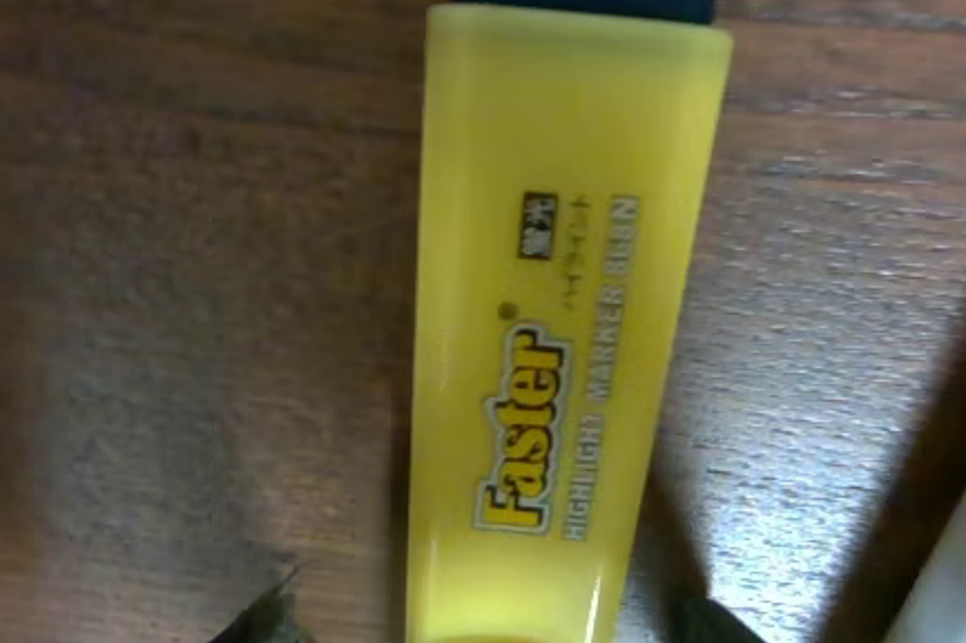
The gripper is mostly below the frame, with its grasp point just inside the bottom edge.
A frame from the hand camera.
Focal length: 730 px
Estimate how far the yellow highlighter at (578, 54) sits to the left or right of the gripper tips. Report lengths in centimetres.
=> Right 0.8cm.
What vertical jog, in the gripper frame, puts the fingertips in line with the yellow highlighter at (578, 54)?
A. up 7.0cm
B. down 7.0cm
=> A.
